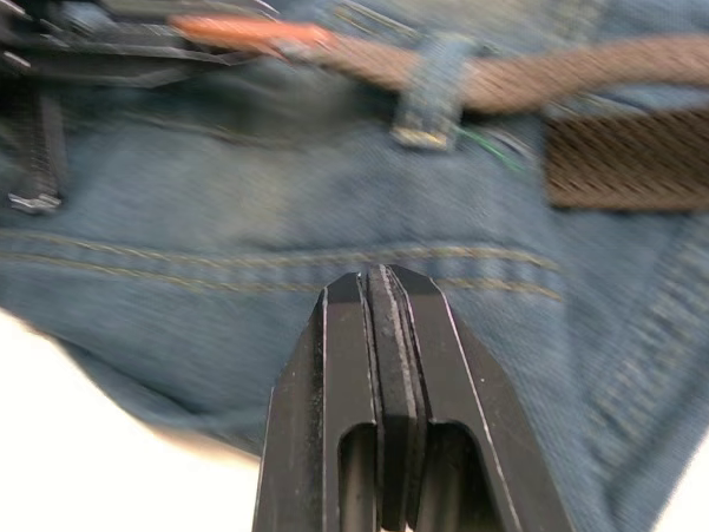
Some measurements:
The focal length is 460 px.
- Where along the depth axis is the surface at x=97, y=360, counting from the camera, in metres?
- 0.136m
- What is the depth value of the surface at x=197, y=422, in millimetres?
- 117mm
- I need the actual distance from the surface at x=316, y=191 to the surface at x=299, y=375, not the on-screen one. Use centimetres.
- 6.7cm
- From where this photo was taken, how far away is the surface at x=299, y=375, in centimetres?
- 6.5cm
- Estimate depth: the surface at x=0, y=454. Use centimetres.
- 13.9cm
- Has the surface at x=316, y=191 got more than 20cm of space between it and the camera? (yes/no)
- no
